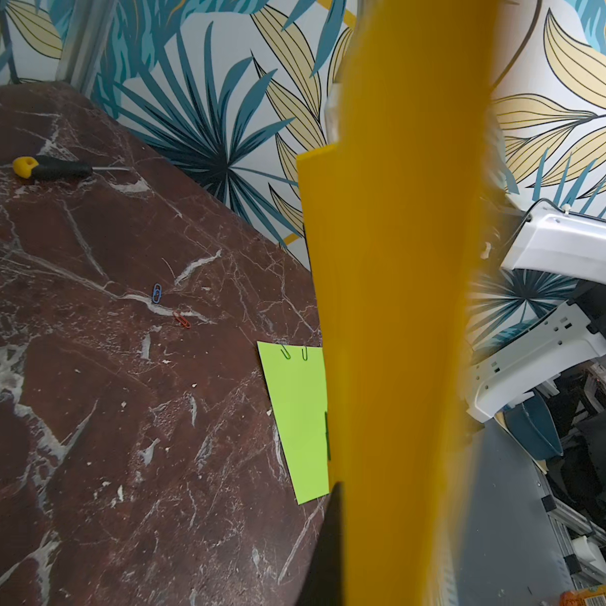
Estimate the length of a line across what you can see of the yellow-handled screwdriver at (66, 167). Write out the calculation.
Real span ≈ 15.6 cm
Edge pixels: (13, 167), (128, 167)
Span in the image = 128 − 13 = 115 px
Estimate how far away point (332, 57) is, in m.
0.569
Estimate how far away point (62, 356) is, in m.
0.326
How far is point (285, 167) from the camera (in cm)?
66.6
